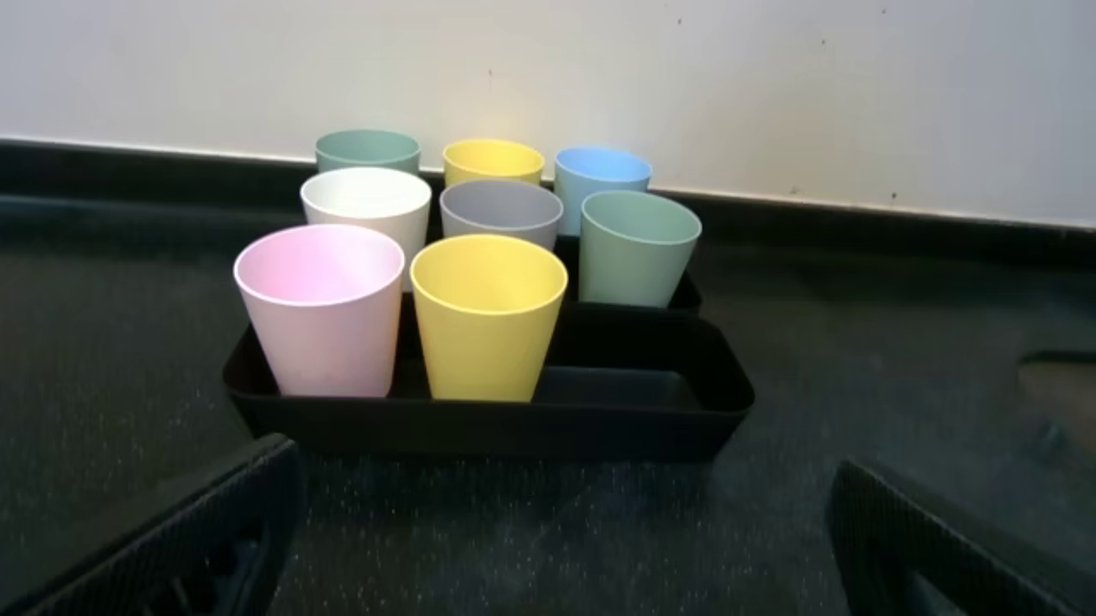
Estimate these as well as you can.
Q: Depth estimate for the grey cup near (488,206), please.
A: 368 mm.
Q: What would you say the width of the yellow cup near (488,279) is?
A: 63 mm.
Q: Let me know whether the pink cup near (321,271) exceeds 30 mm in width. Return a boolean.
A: True
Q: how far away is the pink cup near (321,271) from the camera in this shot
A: 289 mm.
